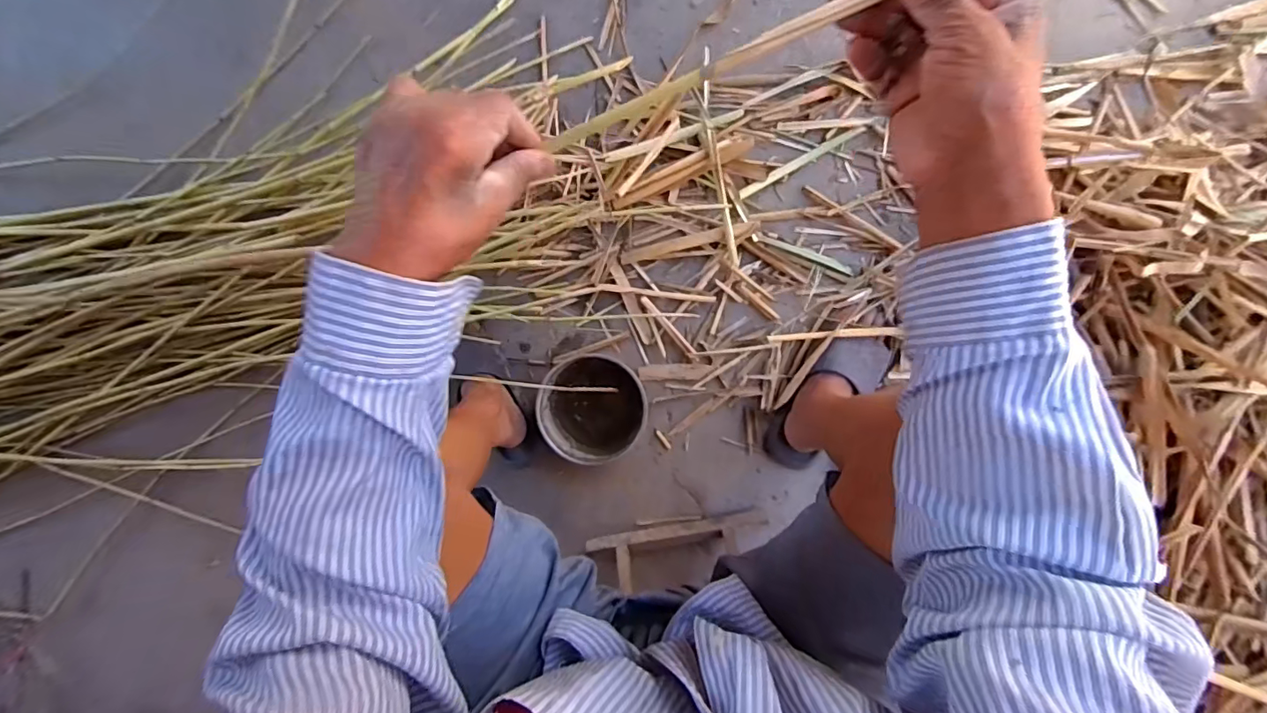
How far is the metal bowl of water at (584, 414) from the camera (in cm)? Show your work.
Opposite edges: (534, 409), (648, 409)
Real size ≈ 17.3 cm
Size in the image = 648 − 534 = 114 px
Focal length ≈ 540 px
Depth = focal length × real size / size in the image = 540 × 17.3 / 114 = 81.9 cm
